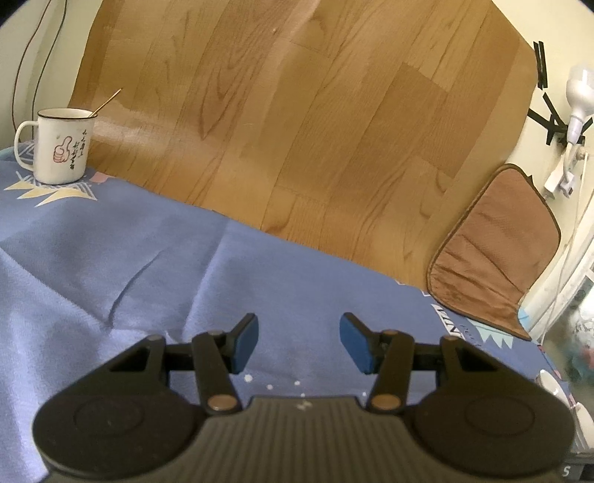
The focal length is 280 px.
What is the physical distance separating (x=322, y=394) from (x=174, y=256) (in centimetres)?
17.3

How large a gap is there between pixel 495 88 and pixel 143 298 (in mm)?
564

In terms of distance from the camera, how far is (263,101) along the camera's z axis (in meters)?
0.345

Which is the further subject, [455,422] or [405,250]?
[405,250]

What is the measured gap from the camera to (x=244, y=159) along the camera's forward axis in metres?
0.385

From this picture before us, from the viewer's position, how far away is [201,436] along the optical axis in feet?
0.143

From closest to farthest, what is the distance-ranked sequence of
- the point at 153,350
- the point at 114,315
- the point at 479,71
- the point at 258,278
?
the point at 153,350 < the point at 114,315 < the point at 258,278 < the point at 479,71

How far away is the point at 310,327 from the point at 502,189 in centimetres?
44.7

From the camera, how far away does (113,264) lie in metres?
0.185

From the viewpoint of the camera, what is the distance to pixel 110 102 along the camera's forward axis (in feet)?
1.015

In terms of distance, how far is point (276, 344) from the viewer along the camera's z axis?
0.663ft

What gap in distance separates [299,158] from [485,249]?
1.316 ft

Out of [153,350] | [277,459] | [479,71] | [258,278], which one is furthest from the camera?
[479,71]

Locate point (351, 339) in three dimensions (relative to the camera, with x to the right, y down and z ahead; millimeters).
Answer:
(23, 40, 124)

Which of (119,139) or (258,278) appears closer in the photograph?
(258,278)

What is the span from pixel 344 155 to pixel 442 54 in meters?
0.239

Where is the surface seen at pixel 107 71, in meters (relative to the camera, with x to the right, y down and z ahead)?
(-0.313, -0.293, 0.281)

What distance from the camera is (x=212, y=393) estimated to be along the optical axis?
0.201 feet

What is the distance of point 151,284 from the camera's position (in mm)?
192

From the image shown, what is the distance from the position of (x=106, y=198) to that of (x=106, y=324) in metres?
0.185

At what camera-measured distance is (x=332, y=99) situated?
34.8 cm

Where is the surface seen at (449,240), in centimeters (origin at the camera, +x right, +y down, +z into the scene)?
(27.2, -2.7, 46.4)

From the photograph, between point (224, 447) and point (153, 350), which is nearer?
point (224, 447)
